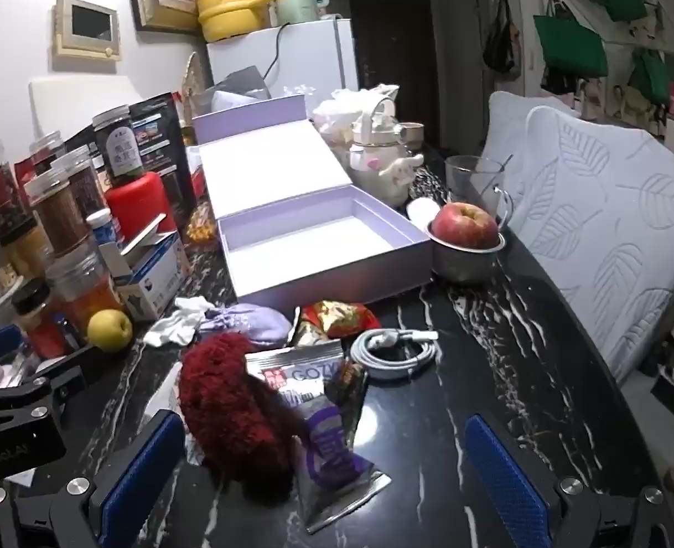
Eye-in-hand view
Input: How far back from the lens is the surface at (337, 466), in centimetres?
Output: Approximately 18.0 cm
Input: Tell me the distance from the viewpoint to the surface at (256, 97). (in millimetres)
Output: Approximately 693 mm
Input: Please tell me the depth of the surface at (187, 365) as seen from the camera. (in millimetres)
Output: Approximately 197 mm
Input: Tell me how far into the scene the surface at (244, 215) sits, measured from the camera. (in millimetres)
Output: Approximately 495 mm
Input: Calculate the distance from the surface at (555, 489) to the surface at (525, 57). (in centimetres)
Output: Approximately 220.2 cm
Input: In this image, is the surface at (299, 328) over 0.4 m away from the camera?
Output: No
